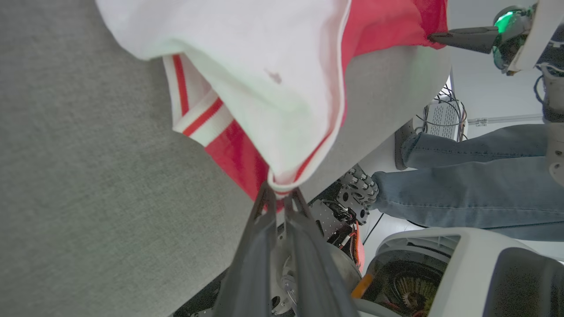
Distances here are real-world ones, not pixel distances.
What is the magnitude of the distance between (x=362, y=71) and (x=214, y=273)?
0.257 metres

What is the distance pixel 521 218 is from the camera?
51.6 centimetres

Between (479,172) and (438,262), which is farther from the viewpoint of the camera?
(479,172)

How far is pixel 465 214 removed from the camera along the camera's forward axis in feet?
1.963

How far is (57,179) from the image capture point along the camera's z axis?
0.344ft

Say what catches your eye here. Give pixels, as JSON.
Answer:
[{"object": "green light", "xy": [504, 19]}, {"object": "white wall", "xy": [477, 83]}]

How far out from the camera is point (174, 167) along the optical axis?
0.452ft

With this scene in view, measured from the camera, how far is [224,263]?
171mm

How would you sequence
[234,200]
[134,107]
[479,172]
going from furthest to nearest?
[479,172], [234,200], [134,107]

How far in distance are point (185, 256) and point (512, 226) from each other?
0.779m

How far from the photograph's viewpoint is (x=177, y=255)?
0.151 meters

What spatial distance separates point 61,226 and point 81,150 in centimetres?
4.3

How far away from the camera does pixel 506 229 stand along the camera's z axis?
53.6cm

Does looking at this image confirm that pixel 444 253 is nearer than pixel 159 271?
No

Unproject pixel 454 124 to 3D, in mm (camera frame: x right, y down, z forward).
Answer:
(1027, -156, 1253)

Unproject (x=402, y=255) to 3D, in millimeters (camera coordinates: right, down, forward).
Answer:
(190, 162, 332)

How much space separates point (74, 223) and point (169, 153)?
60 mm

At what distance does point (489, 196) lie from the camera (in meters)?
0.567
